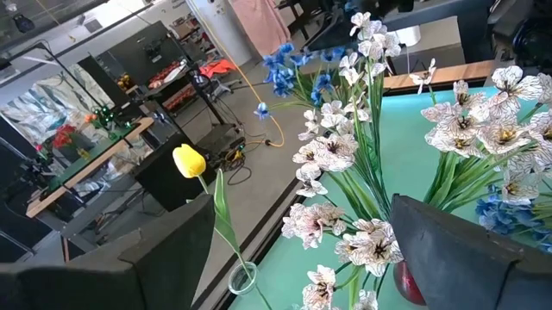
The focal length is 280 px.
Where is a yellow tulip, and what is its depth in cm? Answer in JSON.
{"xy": [191, 163], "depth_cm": 36.3}
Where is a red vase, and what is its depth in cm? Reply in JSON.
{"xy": [405, 282], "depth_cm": 37.1}
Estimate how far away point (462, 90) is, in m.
0.218
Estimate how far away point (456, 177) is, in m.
0.236
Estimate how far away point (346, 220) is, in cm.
27.6
